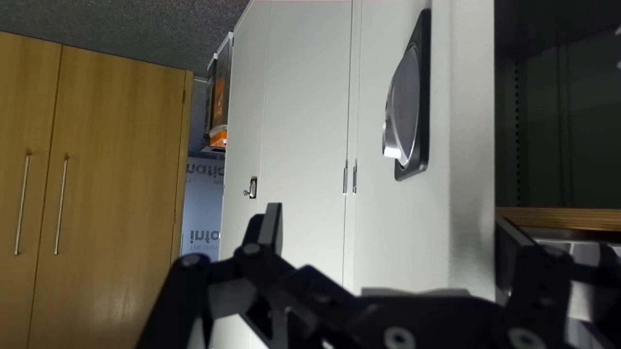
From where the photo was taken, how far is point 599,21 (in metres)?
0.886

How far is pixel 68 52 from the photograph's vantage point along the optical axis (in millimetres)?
2464

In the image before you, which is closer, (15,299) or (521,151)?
(521,151)

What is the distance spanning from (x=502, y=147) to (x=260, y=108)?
0.937 meters

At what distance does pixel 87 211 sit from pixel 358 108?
2.395m

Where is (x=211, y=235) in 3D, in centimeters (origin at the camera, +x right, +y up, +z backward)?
(-80.7, -53.3, -286.2)

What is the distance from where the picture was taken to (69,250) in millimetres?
2332

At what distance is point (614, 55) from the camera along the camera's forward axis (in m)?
0.900

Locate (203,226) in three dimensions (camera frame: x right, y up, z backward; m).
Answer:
(-0.870, -0.445, -2.837)

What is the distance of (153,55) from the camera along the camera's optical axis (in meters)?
2.542

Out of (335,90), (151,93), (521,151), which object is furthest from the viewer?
(151,93)

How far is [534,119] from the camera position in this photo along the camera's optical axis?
1.058 meters

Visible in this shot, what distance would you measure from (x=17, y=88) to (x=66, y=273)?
132.9 cm

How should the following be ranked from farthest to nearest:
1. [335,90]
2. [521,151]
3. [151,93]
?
[151,93] → [521,151] → [335,90]

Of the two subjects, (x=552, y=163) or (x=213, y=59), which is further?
(x=213, y=59)

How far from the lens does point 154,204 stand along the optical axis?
8.533 feet

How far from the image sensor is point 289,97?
1174 millimetres

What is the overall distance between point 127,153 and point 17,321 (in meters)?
1.291

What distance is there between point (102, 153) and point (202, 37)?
1.158 metres

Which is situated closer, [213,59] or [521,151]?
[521,151]

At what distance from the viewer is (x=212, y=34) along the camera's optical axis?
2.188 meters

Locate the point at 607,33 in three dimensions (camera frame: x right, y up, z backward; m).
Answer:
(0.832, 0.389, -0.916)

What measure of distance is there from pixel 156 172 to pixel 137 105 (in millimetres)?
549
